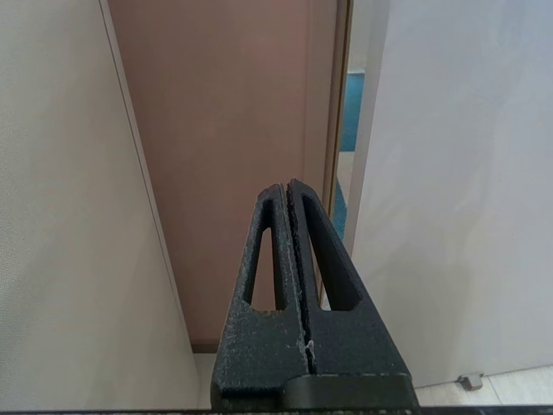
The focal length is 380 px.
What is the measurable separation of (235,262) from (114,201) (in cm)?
41.1

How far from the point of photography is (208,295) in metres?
0.840

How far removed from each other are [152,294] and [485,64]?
1.677ft

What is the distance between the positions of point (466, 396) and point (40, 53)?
96.0cm

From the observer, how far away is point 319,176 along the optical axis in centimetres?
67.3

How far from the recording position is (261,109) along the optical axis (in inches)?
23.51

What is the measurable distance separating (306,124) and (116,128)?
306mm

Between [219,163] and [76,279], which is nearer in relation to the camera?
[76,279]

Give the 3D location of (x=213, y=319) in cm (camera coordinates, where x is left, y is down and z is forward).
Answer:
(15.1, 26.7, 89.1)

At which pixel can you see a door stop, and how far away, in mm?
(469,380), 816 mm

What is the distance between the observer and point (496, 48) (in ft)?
1.406

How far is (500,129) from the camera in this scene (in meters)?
0.488

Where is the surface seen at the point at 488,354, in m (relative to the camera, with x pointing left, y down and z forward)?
(-0.439, 0.306, 0.804)

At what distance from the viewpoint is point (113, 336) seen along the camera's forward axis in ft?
1.233

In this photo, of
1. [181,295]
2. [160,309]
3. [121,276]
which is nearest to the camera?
[121,276]

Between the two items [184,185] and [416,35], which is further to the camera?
[184,185]

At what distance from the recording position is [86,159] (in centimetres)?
34.3

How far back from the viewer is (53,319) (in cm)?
27.0
